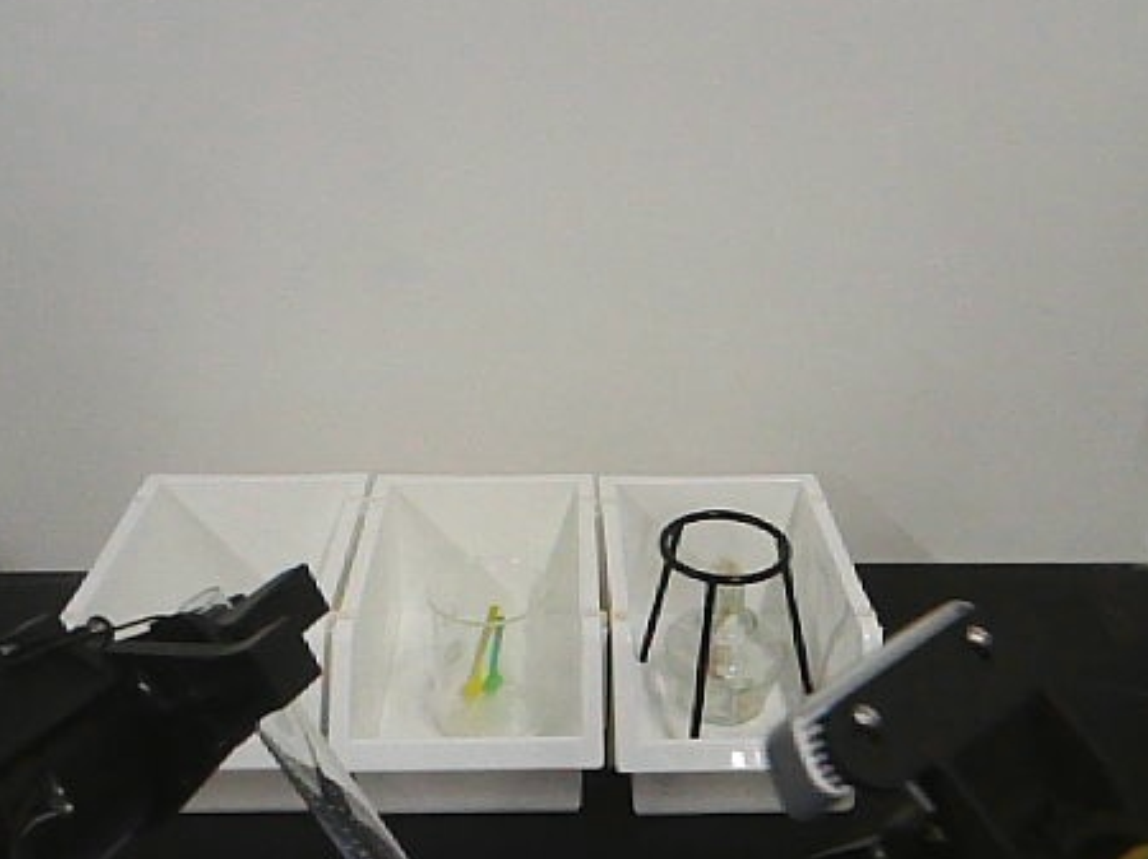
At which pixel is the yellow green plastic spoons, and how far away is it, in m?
(485, 676), 0.822 m
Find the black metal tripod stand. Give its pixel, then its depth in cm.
(669, 539), 88.7 cm
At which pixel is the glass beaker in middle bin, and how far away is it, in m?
(463, 607), 0.902 m
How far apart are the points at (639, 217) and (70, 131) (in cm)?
39.2
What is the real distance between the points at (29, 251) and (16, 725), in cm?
61.4
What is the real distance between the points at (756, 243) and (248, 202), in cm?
35.2
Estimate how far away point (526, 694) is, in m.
0.83
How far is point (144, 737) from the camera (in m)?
0.37
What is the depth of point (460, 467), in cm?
94.7
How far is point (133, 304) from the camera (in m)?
0.90
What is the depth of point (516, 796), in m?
0.73
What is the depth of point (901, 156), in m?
0.86
